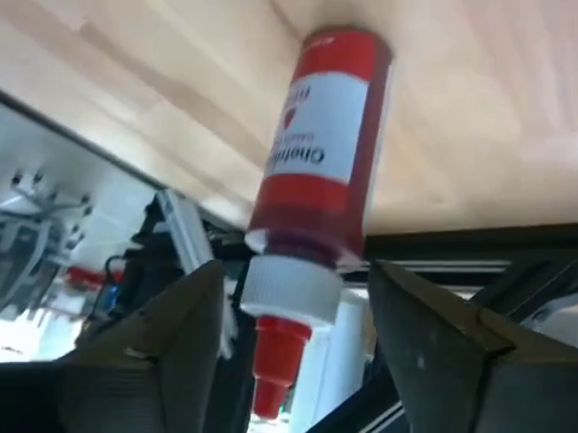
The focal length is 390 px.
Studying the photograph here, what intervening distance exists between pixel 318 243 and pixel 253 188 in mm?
168

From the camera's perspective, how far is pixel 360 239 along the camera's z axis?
0.360 ft

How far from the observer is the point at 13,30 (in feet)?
0.55

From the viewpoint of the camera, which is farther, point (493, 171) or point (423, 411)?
point (493, 171)

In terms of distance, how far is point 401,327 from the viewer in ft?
0.31

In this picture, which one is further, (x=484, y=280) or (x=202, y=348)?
(x=484, y=280)

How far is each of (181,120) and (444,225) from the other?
171mm

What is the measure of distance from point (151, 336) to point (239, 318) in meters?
0.26

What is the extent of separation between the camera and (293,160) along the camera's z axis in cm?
11.1

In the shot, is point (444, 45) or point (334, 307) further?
point (444, 45)

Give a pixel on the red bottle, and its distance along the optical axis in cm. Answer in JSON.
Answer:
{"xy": [314, 181], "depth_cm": 10.7}

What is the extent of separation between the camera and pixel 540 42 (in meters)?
0.12

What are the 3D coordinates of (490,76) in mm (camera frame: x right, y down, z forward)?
(69, -48, 137)

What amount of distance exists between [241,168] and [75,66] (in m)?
0.10

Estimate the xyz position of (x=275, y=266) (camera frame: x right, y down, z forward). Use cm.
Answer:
(-0.4, 1.3, 10.1)

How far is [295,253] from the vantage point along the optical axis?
0.10m

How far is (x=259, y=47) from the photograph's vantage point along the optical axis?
148 millimetres

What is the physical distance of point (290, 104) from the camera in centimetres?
12.2
